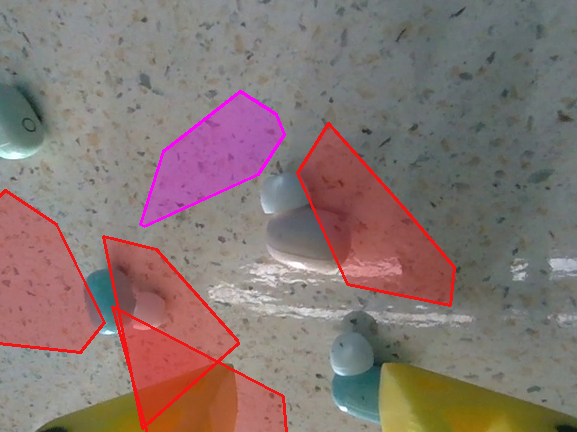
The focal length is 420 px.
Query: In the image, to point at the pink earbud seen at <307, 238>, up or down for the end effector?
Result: up
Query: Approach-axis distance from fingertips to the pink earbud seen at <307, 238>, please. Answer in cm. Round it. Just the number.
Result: 2
